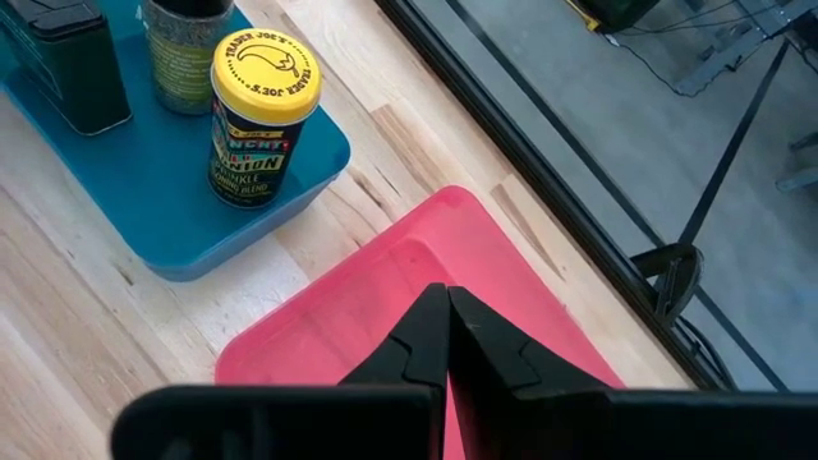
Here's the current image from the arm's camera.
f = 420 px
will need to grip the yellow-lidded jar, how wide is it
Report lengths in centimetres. 4.7
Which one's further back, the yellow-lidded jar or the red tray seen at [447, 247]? red tray
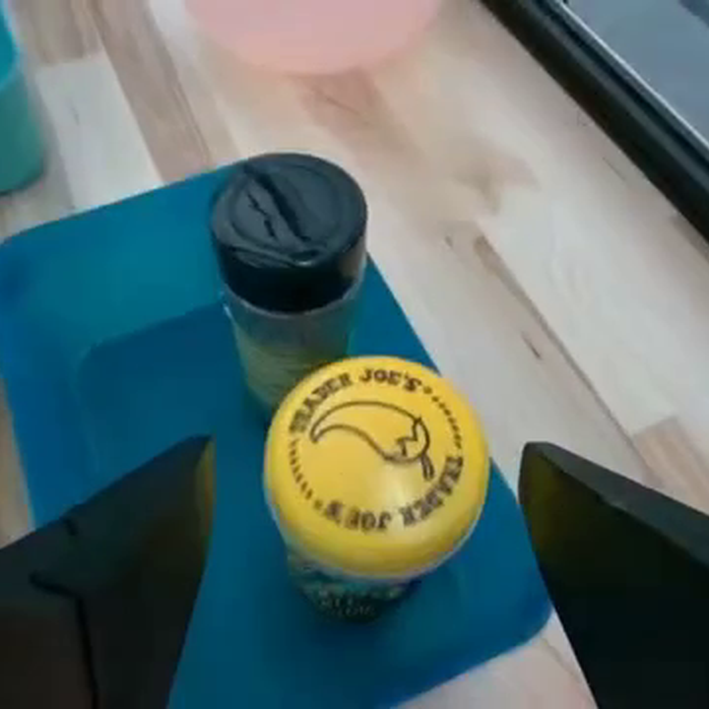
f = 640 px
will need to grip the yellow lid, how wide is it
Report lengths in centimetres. 4.7
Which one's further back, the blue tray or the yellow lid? blue tray
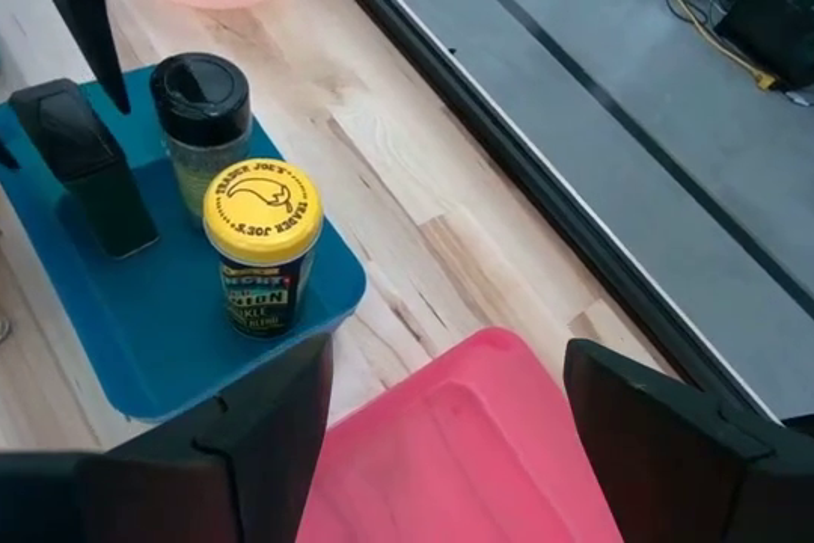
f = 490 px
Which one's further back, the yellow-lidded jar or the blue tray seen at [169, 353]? blue tray
